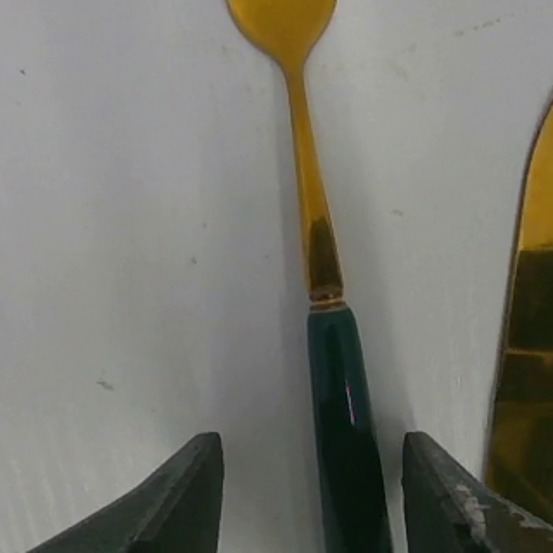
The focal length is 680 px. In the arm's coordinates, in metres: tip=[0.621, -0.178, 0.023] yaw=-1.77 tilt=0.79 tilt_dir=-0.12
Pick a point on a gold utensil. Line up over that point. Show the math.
Gold utensil: pixel (534, 394)
Going straight down, the gripper lands at: (309, 446)
Gap right in the image ≈ 0.048 m
Gap up in the image ≈ 0.013 m
Image right, in the arm's axes = (cos(yaw), sin(yaw)) = (cos(-1.77), sin(-1.77)) = (-0.198, -0.980)
Image up, in the arm's axes = (-sin(yaw), cos(yaw)) = (0.980, -0.198)
Move = gap right * image right + gap up * image up = 0.048 * (-0.198, -0.980) + 0.013 * (0.980, -0.198) = (0.003, -0.050) m
New position = tip + move = (0.621, -0.178) + (0.003, -0.050) = (0.624, -0.228) m
Distance to move = sqrt(0.003^2 + (-0.050)^2) = 0.050 m
Lined up to begin with (within 0.02 m)? 0.050 >= 0.02, so no
